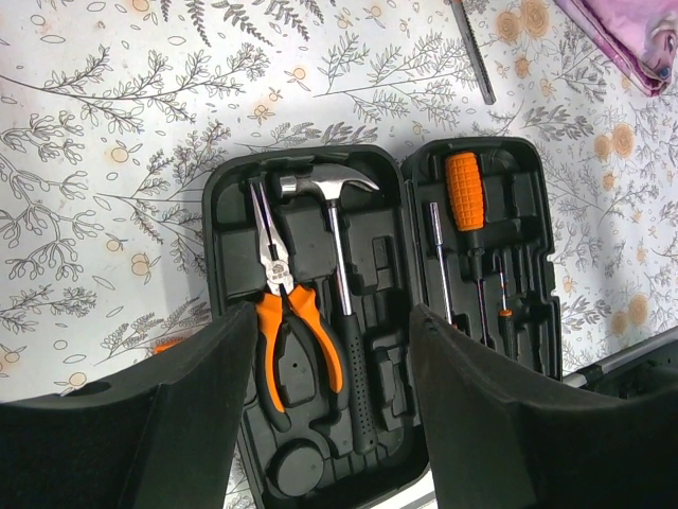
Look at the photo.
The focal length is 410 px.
Between the point at 54,51 and the point at 482,373, the one more in the foreground is the point at 482,373.
Between the point at 252,448 and the point at 204,400, the one that comes first in depth is the point at 204,400.
Measured from the camera, the closer of the point at 528,281 and the point at 343,259 is the point at 343,259.
Seen from the camera, the point at 352,352 lies at a depth of twenty-nine centimetres.
